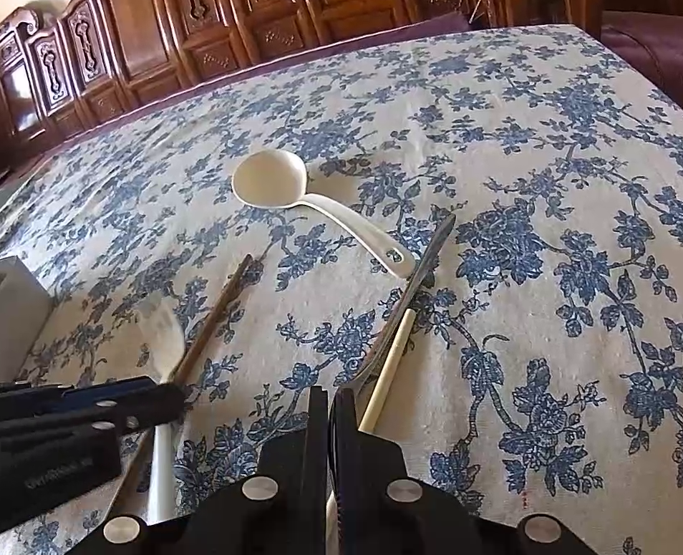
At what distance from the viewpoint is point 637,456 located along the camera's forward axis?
0.417ft

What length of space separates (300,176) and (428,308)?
0.154 m

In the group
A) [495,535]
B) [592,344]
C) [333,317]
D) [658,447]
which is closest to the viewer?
[495,535]

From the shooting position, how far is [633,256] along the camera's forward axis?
0.630ft

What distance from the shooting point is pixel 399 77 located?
450 millimetres

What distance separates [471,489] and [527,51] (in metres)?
0.482

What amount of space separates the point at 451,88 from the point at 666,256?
0.279 metres

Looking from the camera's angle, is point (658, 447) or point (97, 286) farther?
point (97, 286)

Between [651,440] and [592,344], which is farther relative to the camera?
[592,344]

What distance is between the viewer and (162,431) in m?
0.195

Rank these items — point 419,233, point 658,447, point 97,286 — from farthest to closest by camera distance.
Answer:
1. point 97,286
2. point 419,233
3. point 658,447

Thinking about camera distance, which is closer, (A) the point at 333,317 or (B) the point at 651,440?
(B) the point at 651,440

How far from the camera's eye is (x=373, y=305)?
221 mm

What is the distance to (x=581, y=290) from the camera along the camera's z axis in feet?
0.620

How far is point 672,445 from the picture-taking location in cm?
12.4

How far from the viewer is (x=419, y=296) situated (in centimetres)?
21.6

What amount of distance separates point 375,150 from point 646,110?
0.790ft

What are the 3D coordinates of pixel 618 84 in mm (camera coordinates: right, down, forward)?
(265, -187, 332)

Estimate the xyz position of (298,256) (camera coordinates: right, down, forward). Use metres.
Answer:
(-0.026, -0.013, 0.268)

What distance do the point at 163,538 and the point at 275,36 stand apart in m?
1.332

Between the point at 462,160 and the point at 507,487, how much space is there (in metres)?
0.223

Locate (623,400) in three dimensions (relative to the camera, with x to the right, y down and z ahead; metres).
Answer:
(0.113, 0.048, 0.145)

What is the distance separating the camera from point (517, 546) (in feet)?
0.201
